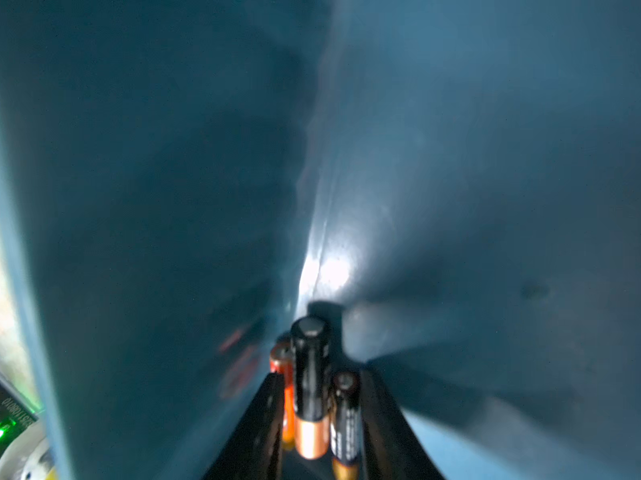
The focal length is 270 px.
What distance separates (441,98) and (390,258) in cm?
4.0

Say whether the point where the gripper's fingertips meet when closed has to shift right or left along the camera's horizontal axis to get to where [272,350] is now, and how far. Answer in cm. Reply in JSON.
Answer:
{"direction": "left", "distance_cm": 1.9}

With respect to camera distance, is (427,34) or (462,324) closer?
(427,34)

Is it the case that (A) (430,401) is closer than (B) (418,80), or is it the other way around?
(B) (418,80)

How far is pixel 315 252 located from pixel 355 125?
0.125 ft

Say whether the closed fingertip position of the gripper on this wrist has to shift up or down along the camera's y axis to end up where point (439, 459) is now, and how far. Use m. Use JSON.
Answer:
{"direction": "down", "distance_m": 0.021}

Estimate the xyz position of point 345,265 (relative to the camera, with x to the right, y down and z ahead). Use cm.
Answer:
(0.8, 0.8, 8.6)

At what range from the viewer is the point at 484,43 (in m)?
0.06

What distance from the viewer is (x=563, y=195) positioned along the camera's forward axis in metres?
0.06

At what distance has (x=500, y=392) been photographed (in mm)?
82

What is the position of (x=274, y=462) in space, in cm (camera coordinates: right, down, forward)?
(-1.4, 6.2, 8.1)

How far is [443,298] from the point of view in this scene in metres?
0.08

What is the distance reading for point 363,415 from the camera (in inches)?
3.28

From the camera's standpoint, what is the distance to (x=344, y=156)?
0.244 ft

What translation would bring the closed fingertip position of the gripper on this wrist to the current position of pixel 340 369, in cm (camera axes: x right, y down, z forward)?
(0.7, -0.6, 0.4)

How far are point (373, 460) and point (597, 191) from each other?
8.4 centimetres

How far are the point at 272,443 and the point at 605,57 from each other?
0.11 m

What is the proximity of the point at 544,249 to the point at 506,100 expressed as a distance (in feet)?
0.11

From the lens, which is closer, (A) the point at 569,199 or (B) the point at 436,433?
(A) the point at 569,199

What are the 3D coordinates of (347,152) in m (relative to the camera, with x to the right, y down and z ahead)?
(0.007, -0.022, 0.073)

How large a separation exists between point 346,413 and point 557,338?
6.5 centimetres

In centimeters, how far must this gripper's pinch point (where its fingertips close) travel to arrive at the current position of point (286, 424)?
2.4

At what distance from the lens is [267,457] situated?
7.1 centimetres

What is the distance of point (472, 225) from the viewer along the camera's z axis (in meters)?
0.07

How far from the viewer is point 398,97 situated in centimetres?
6.4
